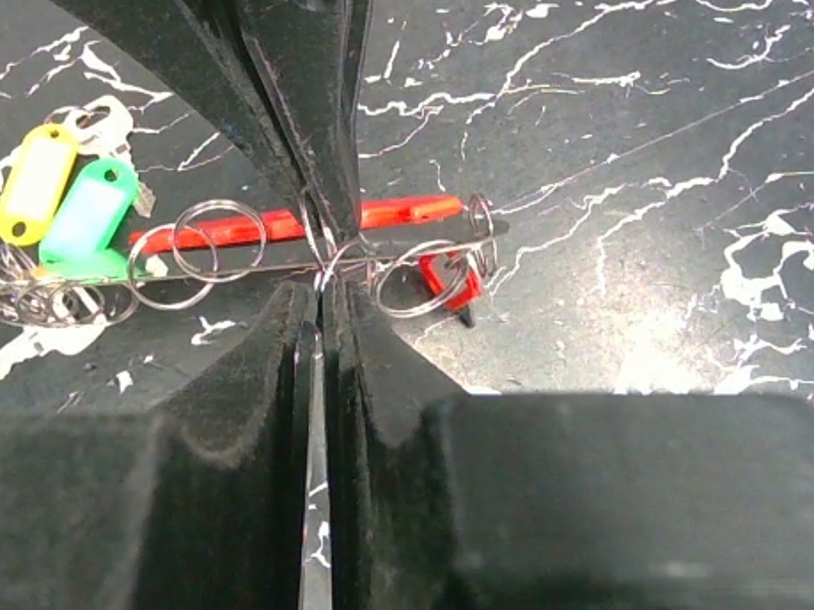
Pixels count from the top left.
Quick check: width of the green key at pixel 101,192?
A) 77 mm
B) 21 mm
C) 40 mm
B

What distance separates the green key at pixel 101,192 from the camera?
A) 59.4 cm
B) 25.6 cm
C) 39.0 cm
B

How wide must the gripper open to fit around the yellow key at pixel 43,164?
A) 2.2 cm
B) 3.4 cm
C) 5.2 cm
A

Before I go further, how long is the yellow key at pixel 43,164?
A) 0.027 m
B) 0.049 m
B

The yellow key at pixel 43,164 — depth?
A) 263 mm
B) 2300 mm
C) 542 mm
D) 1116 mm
A

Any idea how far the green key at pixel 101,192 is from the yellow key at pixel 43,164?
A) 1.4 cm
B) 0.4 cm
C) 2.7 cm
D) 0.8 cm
C

